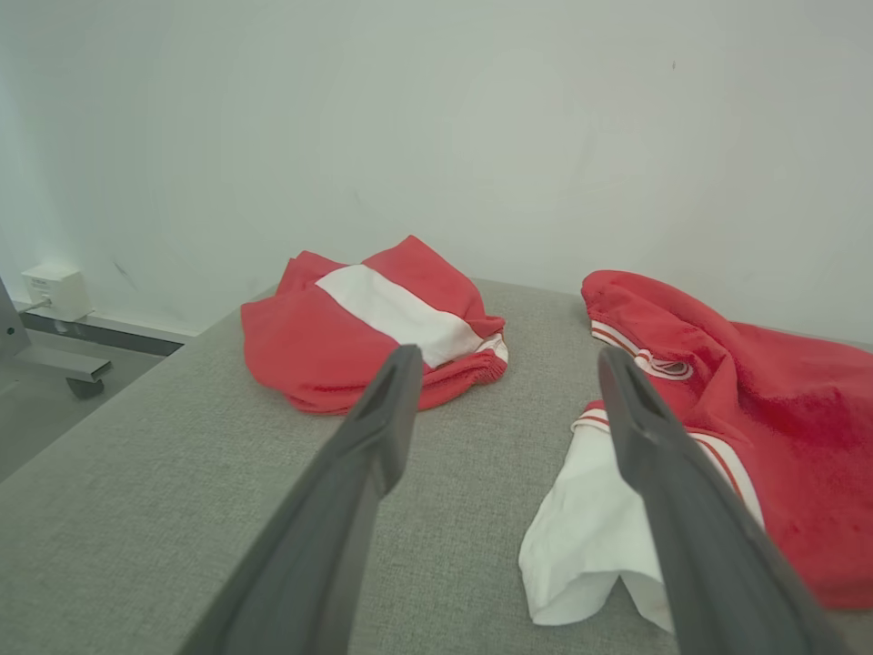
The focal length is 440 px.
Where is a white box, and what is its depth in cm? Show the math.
Position in the image: (54, 280)
Opposite edges: (49, 264), (66, 320)
Size in pixels = √((66 - 49)² + (320 - 264)²) = 59 px
Actual size ≈ 11.0 cm
Distance = focal length × actual size / size in pixels = 440 × 11.0 / 59 = 82.0 cm
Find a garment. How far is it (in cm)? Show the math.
Position in the image: (345, 312)
Opposite edges: (244, 346), (485, 313)
Size in pixels = √((485 - 244)² + (346 - 313)²) = 243 px
Actual size ≈ 17.9 cm
Distance = focal length × actual size / size in pixels = 440 × 17.9 / 243 = 32.4 cm
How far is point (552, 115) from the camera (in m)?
0.577
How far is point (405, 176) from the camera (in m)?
0.641
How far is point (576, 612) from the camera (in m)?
0.192
